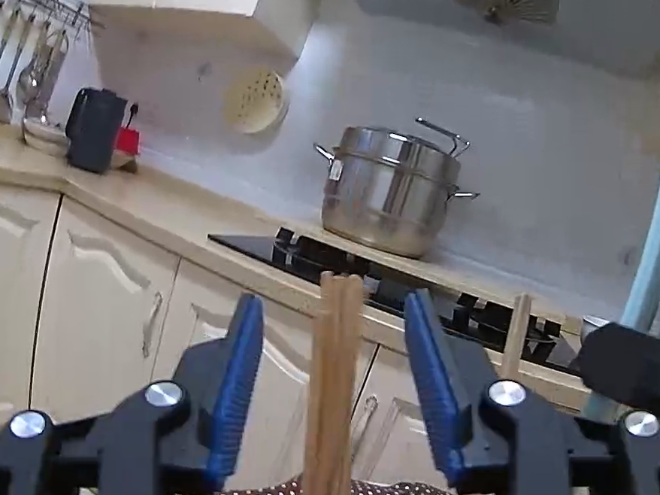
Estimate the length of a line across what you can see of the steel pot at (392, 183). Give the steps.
Actual size ≈ 28.7 cm
Opposite edges: (323, 200), (456, 182)
Apparent size = √((456 − 323)² + (200 − 182)²) = 134 px
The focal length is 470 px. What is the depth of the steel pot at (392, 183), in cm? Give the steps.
Depth = focal length × actual size ÷ apparent size = 470 × 28.7 ÷ 134 = 100.7 cm
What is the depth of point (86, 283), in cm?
91.3
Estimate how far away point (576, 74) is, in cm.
114.7
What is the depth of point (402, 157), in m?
0.935
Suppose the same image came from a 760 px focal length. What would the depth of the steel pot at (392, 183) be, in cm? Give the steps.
Depth = focal length × actual size ÷ apparent size = 760 × 28.7 ÷ 134 = 162.8 cm
